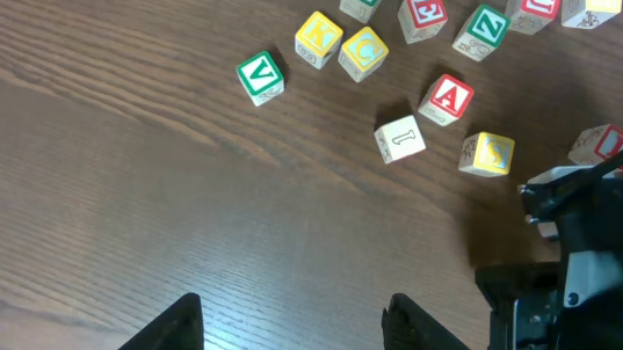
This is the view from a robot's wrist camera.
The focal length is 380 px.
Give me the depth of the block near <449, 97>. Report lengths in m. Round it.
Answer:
0.32
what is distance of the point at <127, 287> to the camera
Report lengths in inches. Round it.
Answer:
13
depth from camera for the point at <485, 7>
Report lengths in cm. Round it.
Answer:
33
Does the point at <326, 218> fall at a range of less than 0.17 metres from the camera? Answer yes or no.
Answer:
No.
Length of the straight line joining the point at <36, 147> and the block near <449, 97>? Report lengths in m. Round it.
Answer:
0.37
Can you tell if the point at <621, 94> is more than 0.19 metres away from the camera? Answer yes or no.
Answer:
Yes.
